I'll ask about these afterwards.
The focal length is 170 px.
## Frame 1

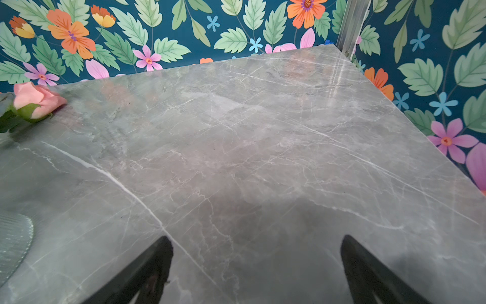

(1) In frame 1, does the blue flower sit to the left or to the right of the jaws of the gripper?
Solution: right
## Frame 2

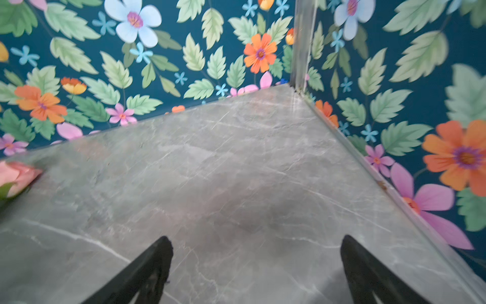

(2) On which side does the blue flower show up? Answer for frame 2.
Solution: left
